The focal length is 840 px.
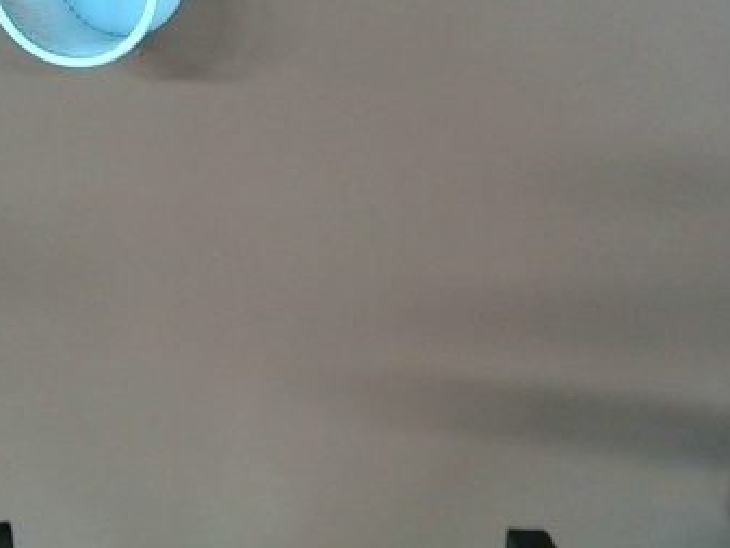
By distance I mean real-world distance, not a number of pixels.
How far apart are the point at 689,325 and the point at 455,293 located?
16.6cm

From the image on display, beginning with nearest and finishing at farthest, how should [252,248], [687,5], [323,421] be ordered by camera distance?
[687,5]
[252,248]
[323,421]

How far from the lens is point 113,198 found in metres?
0.557

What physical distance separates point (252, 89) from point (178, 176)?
0.254 feet

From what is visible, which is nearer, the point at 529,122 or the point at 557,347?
the point at 529,122

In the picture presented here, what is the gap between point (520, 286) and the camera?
1.920 ft

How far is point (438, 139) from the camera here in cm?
54.5

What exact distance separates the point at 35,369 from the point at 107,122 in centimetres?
19.7

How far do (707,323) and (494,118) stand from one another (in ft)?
0.701

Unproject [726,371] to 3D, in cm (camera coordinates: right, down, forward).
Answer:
(25.7, 6.9, 61.2)

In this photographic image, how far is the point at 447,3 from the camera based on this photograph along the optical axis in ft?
1.679

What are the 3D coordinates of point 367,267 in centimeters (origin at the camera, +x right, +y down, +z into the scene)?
(0.1, -0.5, 57.8)

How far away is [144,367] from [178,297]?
2.46 inches

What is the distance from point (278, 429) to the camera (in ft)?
2.057

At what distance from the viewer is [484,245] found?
1.880ft

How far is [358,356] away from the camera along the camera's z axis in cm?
60.4

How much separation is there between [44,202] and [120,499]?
24.4cm

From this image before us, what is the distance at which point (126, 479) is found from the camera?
25.32 inches

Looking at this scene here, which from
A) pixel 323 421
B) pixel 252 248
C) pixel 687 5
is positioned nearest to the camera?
pixel 687 5

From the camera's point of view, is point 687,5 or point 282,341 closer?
point 687,5

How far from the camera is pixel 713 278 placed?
1.917 ft

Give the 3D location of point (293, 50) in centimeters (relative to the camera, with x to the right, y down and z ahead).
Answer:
(-4.5, -14.1, 52.2)

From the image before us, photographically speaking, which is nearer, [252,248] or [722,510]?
[252,248]
